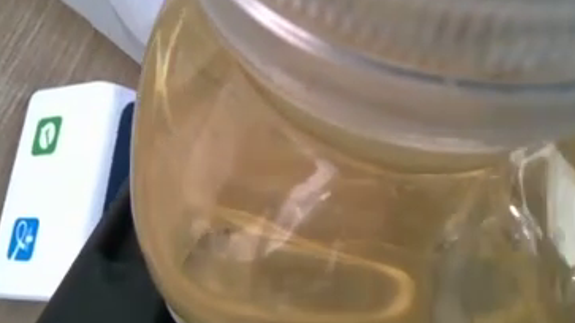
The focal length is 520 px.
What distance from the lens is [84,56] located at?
0.905ft

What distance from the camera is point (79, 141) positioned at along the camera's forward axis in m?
0.225

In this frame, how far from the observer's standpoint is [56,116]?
0.235m

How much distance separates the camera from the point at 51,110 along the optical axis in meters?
0.238

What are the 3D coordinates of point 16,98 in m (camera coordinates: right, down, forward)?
(-0.130, -0.030, 0.245)

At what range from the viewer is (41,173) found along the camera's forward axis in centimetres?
22.8

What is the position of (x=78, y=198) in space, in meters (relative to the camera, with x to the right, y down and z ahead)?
(-0.087, 0.015, 0.216)

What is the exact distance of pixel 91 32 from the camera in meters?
0.281

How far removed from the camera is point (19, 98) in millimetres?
246

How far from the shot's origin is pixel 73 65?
0.270m

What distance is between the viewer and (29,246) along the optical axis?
0.218 meters

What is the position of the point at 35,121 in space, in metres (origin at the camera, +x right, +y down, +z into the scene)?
(-0.117, -0.019, 0.239)
